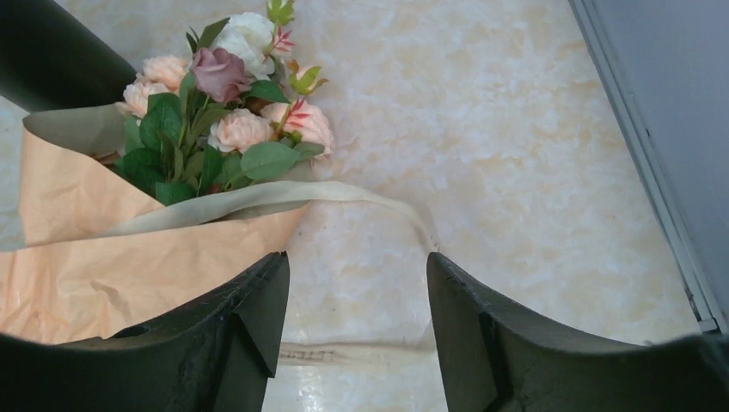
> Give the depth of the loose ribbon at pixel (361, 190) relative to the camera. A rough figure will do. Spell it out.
Thirty-eight centimetres
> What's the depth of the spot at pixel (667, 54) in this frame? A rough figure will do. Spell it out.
Thirty-nine centimetres
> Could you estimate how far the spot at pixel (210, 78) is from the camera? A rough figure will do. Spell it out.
Twenty-nine centimetres
